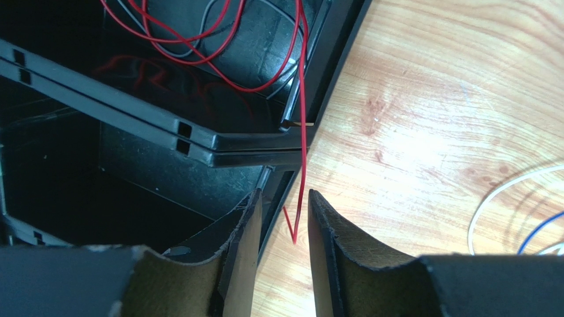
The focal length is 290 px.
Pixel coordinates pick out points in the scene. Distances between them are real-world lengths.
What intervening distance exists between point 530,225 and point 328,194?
13.9 centimetres

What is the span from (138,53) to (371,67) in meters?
0.152

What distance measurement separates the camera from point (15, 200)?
192 millimetres

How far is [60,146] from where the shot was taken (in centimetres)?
20.9

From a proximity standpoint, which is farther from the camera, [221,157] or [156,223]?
[156,223]

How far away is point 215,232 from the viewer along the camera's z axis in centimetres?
8.7

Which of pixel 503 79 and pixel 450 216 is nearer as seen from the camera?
pixel 503 79

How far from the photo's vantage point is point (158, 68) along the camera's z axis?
0.174 metres

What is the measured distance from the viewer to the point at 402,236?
22.0 cm

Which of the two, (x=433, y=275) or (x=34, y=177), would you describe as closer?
(x=433, y=275)

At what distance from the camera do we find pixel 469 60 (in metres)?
0.163

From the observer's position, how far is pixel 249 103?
0.175m

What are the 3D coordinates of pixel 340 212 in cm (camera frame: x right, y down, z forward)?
(4.3, 4.0, 22.4)

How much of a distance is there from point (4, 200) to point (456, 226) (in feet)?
1.016

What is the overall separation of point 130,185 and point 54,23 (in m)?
0.136

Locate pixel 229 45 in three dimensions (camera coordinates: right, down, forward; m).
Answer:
(-0.038, -0.077, 0.189)

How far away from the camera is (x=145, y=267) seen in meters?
0.032
